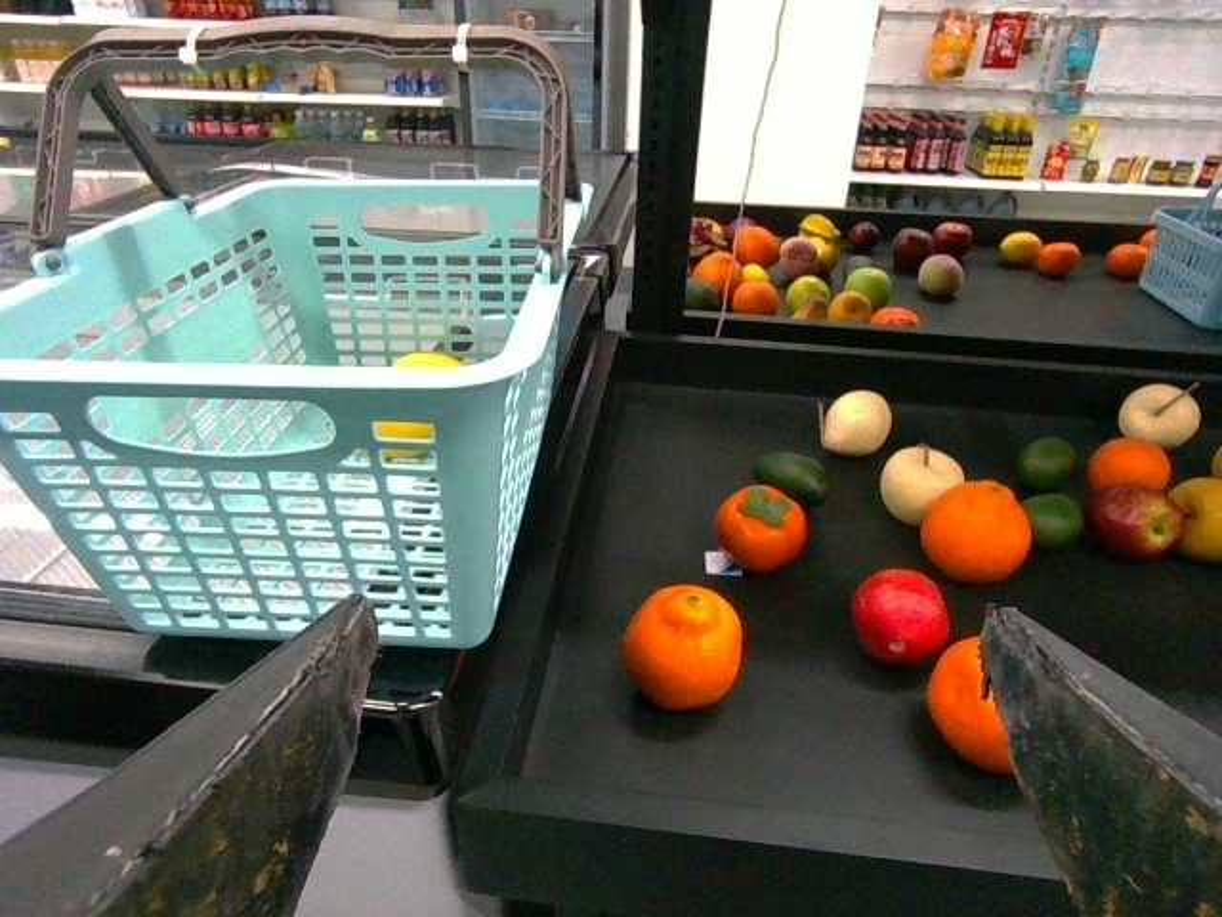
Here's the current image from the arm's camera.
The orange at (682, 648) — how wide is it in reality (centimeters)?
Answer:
8.9
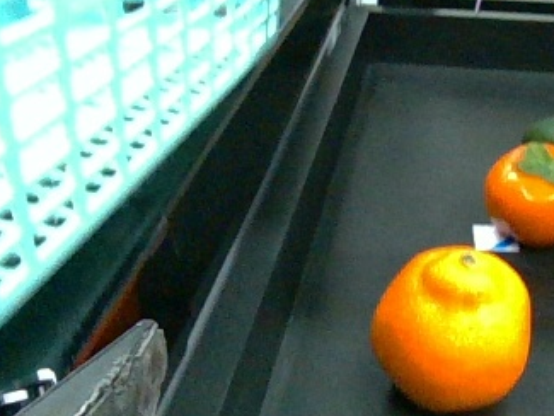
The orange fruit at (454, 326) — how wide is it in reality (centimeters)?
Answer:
9.6
